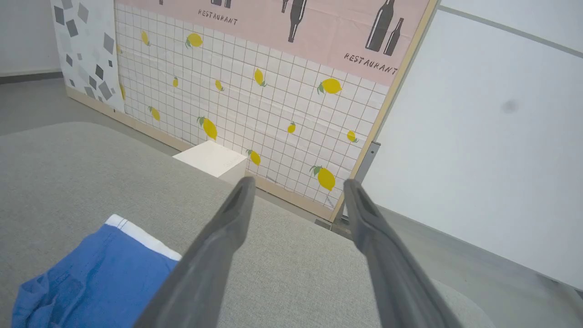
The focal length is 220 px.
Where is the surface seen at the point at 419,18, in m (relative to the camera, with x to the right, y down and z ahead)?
(0.369, -0.420, 0.640)

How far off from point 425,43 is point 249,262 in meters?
0.878

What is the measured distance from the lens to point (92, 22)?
106.5 cm

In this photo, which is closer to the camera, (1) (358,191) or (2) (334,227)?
(1) (358,191)

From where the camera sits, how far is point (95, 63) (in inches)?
46.13

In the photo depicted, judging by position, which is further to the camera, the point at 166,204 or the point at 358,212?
the point at 166,204

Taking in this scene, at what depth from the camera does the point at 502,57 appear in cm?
70.1

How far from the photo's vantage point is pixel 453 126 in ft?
2.688

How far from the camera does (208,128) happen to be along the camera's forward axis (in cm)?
106.6

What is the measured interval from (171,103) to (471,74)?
4.076 feet

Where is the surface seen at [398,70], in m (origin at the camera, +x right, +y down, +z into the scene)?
(0.336, -0.293, 0.709)

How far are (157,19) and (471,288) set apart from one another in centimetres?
176.8

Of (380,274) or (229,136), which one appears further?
(229,136)

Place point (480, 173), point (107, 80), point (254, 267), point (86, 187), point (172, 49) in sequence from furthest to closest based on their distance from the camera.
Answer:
point (107, 80), point (172, 49), point (480, 173), point (86, 187), point (254, 267)

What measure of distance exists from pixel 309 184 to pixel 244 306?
2.352ft

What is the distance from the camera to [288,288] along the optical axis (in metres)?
0.326

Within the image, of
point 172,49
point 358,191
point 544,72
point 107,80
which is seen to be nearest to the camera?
point 358,191

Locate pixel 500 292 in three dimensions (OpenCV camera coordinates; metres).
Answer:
(0.881, 0.548, 0.913)

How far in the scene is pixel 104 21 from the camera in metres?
1.036

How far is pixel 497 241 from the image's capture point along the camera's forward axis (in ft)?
3.041

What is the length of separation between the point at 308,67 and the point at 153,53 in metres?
0.744

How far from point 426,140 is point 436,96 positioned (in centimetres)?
16.4

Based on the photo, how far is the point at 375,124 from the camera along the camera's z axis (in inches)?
31.23
